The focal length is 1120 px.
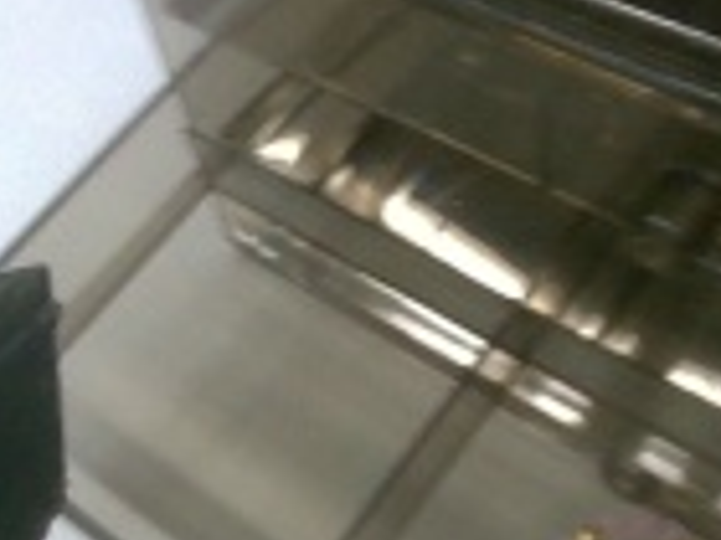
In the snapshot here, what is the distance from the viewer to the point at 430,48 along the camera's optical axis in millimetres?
158

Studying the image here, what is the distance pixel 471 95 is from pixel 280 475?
0.315ft

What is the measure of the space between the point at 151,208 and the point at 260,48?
0.039m

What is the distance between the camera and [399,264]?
0.675 ft

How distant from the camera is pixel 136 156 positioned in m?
0.197

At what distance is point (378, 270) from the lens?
0.699 ft

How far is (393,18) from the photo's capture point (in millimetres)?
157

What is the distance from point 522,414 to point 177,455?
0.230ft

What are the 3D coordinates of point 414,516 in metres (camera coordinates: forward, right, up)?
(0.213, 0.010, -0.047)

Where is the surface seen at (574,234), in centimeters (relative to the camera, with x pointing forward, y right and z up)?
(16.9, 3.2, 0.5)

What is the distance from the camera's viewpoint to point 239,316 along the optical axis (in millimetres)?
247

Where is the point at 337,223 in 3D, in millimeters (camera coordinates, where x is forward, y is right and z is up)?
(209, -4, 9)

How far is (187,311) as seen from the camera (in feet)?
0.817

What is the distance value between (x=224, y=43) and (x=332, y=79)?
0.91 inches

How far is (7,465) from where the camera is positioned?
82mm

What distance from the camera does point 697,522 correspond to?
0.656ft
